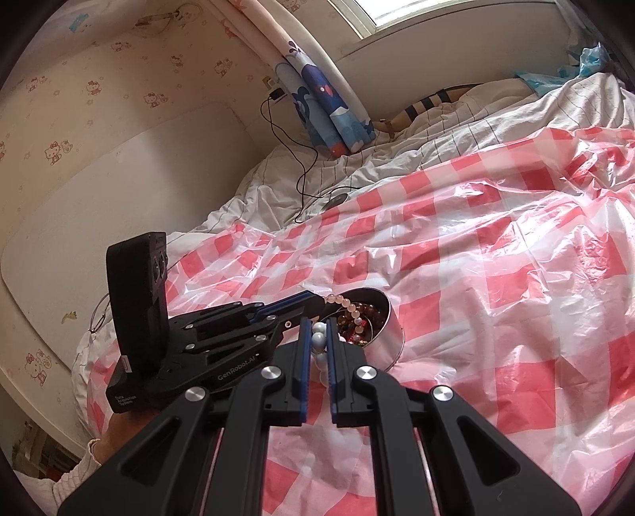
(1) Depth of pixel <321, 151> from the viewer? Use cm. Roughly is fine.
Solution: 86 centimetres
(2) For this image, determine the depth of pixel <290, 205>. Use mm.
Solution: 823 millimetres
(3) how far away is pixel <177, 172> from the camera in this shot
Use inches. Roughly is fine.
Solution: 32 inches
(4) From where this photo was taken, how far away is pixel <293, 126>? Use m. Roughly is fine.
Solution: 1.00 metres
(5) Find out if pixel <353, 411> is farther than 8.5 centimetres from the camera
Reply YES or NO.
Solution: NO
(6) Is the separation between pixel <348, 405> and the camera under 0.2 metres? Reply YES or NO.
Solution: YES
